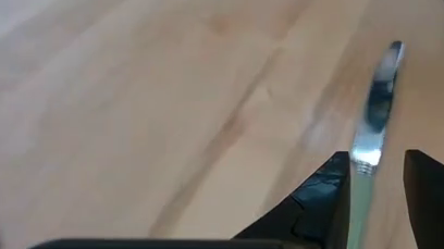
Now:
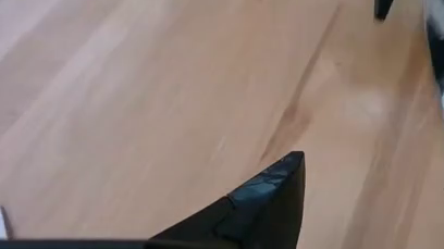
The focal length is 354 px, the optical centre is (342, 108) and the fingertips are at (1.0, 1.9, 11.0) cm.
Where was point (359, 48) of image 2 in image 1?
[289, 83]
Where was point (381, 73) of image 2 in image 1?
[302, 103]
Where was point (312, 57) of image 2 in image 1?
[251, 84]
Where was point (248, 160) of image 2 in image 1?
[191, 157]
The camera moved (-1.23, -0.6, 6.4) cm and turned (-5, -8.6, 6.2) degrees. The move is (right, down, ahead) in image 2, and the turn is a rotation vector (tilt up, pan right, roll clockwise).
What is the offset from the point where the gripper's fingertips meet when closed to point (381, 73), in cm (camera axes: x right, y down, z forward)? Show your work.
Same point in image 1: (302, 103)
Lens distortion: small
With the camera's turn undone = (302, 103) rotated by (5, 8.6, -6.2) degrees = (353, 74)
Parallax in x = 353 - 381 = -28 px
Pixels from centre = 353 - 342 = 11 px
Depth = (focal length · move right - pixels from centre · move ahead) / parallax = (354 · (-1.23) - 11 · 6.4) / (-28) = (-435.42 - 70.4) / (-28) = -505.82 / (-28) = 18.1 cm
Right of the camera = (x - centre x) · depth / focal length = (381 - 342) · 18.1 / 354 = 2.0 cm
Down from the camera = (y - centre y) · depth / focal length = (73 - 108) · 18.1 / 354 = -1.8 cm
From the fingertips = (right, down, depth) - fingertips = (2.0, -1.8, 18.1) - (1.0, 1.9, 11.0) = (1.0, -3.7, 7.1) cm
Is that point where the fingertips would close? no
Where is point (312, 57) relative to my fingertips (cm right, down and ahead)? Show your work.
Same point in image 1: (251, 84)
Lens distortion: small
With the camera's turn undone = (251, 84) rotated by (5, 8.6, -6.2) degrees = (302, 61)
Parallax in x = 302 - 312 = -10 px
Pixels from centre = 302 - 342 = -40 px
Depth = (focal length · move right - pixels from centre · move ahead) / parallax = (354 · (-1.23) - (-40) · 6.4) / (-10) = (-435.42 - (-256)) / (-10) = -179.42 / (-10) = 17.9 cm
Right of the camera = (x - centre x) · depth / focal length = (312 - 342) · 17.9 / 354 = -1.5 cm
Down from the camera = (y - centre y) · depth / focal length = (57 - 108) · 17.9 / 354 = -2.6 cm
From the fingertips = (right, down, depth) - fingertips = (-1.5, -2.6, 17.9) - (1.0, 1.9, 11.0) = (-2.5, -4.5, 6.9) cm
Is that point where the fingertips would close? no
